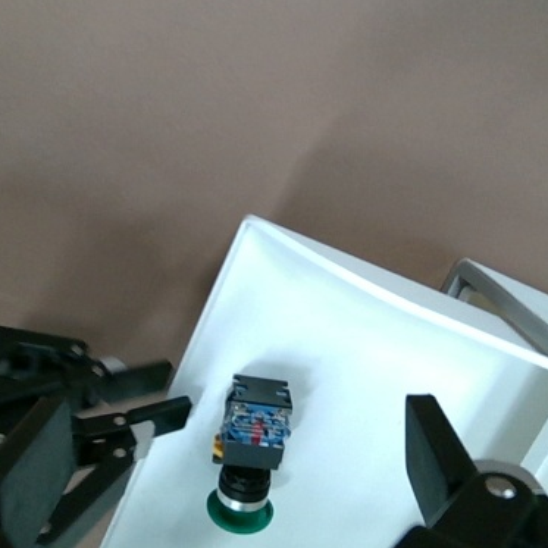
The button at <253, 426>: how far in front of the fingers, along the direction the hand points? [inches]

The button at <253, 426> is 4.9 in ahead.

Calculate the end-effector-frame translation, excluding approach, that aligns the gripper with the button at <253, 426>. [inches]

The move is 0.0 in right and 2.9 in down.

